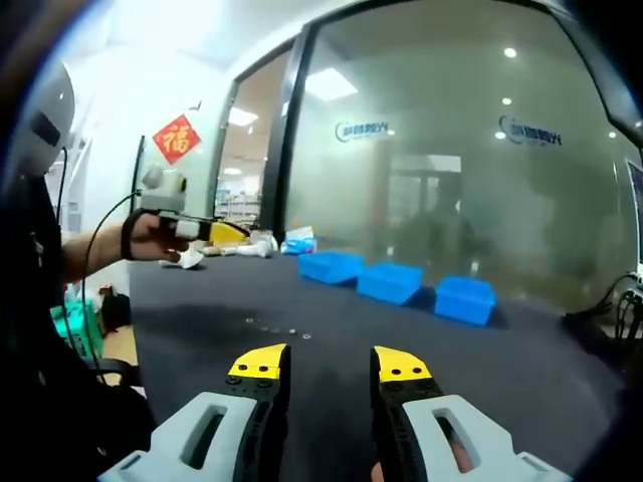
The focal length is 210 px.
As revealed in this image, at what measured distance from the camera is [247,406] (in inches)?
1.97

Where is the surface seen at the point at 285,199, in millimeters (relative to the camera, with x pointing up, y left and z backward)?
(240, 224, -1013)

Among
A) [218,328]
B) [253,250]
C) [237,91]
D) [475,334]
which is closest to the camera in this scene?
[218,328]

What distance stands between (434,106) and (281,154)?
0.72 m

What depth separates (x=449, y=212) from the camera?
0.57 metres

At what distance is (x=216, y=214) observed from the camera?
1645 mm

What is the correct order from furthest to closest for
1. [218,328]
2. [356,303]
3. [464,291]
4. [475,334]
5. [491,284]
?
[491,284], [464,291], [356,303], [475,334], [218,328]

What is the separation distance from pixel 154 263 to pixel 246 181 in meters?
1.05

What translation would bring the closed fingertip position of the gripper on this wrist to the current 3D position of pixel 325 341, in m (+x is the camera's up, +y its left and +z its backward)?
(-0.066, 0.020, -0.130)

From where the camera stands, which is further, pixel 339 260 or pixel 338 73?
pixel 338 73

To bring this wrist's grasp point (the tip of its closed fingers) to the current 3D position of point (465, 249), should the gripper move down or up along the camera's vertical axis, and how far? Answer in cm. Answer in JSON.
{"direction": "up", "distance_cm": 5.1}

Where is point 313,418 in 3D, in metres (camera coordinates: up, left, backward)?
(-0.137, 0.014, -0.131)

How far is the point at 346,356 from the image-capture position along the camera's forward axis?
0.23 m

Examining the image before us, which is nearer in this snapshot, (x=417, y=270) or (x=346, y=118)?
(x=417, y=270)

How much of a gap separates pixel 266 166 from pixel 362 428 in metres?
1.11

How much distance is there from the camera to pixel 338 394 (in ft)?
0.54

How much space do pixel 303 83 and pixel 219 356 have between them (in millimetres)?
1257

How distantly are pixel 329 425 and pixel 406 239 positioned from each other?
2.034 feet

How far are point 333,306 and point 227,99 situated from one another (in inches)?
80.88

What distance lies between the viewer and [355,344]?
0.837ft

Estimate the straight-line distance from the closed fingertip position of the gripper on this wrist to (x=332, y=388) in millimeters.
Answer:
90

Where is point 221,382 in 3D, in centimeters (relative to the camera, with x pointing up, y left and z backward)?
(-12.6, 10.3, -15.1)

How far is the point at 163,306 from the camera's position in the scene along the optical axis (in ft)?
0.84

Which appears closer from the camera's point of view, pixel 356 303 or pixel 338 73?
pixel 356 303

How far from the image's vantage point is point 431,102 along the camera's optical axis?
0.56 metres

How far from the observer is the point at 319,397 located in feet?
0.52

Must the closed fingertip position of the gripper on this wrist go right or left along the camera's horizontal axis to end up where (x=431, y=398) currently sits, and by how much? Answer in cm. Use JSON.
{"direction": "right", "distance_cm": 2.5}
